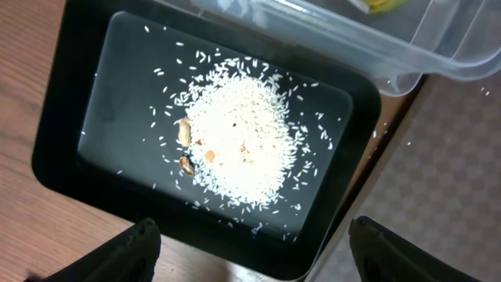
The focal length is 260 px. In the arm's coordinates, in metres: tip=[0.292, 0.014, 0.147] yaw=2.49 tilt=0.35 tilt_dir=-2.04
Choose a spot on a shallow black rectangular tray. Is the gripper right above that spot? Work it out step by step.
Shallow black rectangular tray: at (75, 167)
Spot straight below the gripper: (261, 159)
Offset right in the picture: about -0.197 m
Offset up in the picture: about -0.015 m
Picture right, in the arm's axes = (cos(yaw), sin(yaw)) = (cos(2.49), sin(2.49)) = (-0.795, 0.606)
Picture up, in the arm's axes = (-sin(yaw), cos(yaw)) = (-0.606, -0.795)
Move = offset right * picture right + offset up * picture up = -0.197 * (-0.795, 0.606) + (-0.015) * (-0.606, -0.795) = (0.166, -0.107) m
Goal = tip + move = (0.292, 0.014) + (0.166, -0.107) = (0.458, -0.093) m
Distance to move = sqrt(0.166^2 + (-0.107)^2) = 0.197 m
Lined up (within 0.02 m)? 0.197 >= 0.02, so no
